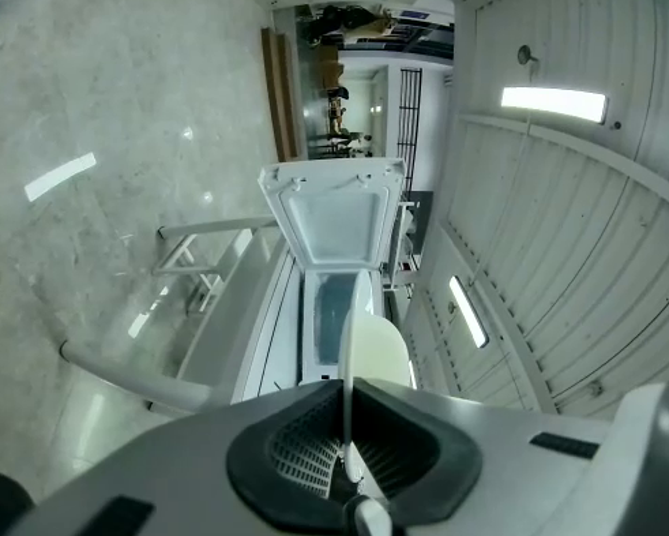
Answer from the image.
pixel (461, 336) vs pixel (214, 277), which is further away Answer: pixel (461, 336)
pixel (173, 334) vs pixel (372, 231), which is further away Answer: pixel (173, 334)
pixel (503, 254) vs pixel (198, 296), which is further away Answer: pixel (503, 254)
